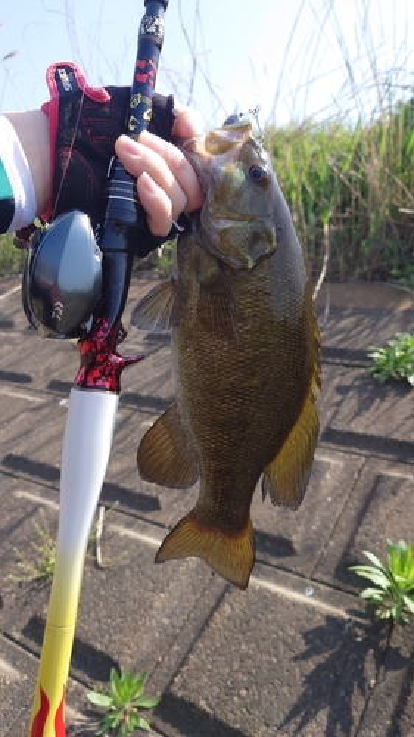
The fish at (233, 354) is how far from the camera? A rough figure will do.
Its depth is about 50 cm.
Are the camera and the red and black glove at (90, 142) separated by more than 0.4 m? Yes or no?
Yes
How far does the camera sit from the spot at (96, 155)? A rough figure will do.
That's 53 cm.
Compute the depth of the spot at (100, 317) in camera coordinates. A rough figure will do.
It's about 51 cm away.
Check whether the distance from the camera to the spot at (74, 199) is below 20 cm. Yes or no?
No
